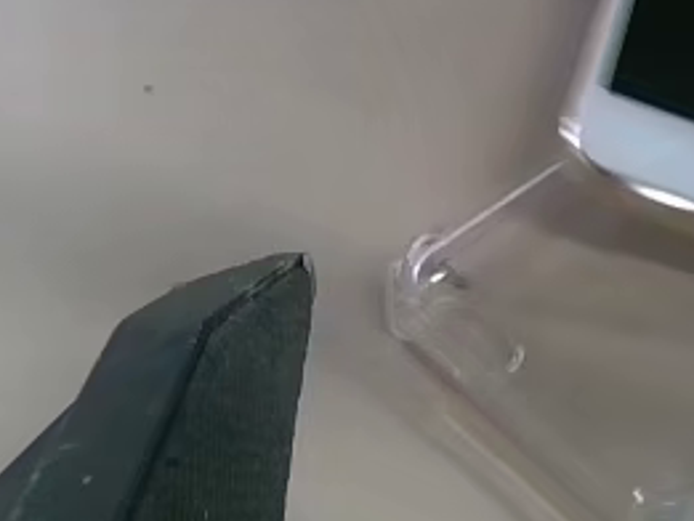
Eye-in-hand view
How far back from the lens is the surface at (347, 283)? Report lengths in centimeters. No need to be exact. Roughly 15 cm.
Depth to the surface at (663, 200), please. Report lengths in centimeters. No need to be exact. Roughly 15 cm.
Estimate depth: the surface at (658, 27). Report lengths in centimeters. No need to be exact. Roughly 17 cm.
For the surface at (320, 73) and the surface at (442, 322), whose distance to the camera is larger? The surface at (320, 73).
Estimate, in the real 3D scene, the distance from the surface at (442, 301) to the surface at (320, 73). Report lengths in centimeters. No need to be exact. Roughly 5 cm.
Estimate the distance that separates the surface at (203, 73) and the surface at (347, 283). Report lengths in centimeters. No need to be exact. Roughly 5 cm.
The surface at (203, 73): how much farther than the surface at (442, 301)? Report lengths in centimeters. No need to be exact. Roughly 3 cm.
Work out how far the surface at (658, 27) is from the surface at (442, 322). Report lengths in centimeters. No need to be exact. Roughly 6 cm.
